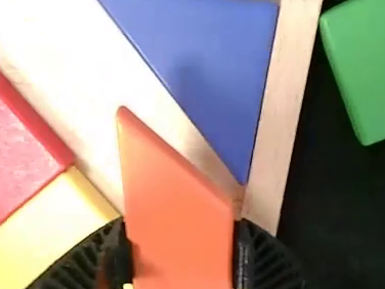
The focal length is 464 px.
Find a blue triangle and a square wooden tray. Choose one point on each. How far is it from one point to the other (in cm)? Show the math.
Blue triangle: pixel (198, 49), depth ~ 11.7 cm
Square wooden tray: pixel (295, 89), depth ~ 11.8 cm
Gap in the image plane ~ 2.7 cm
Depth gap = 11.8 - 11.7 = 0.1 cm
Total distance = sqrt(gap in the image plane**2 + depth gap**2) = sqrt(2.7**2 + 0.1**2) = 2.7 cm
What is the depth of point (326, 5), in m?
0.115
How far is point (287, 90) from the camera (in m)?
0.118
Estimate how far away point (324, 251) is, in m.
0.141
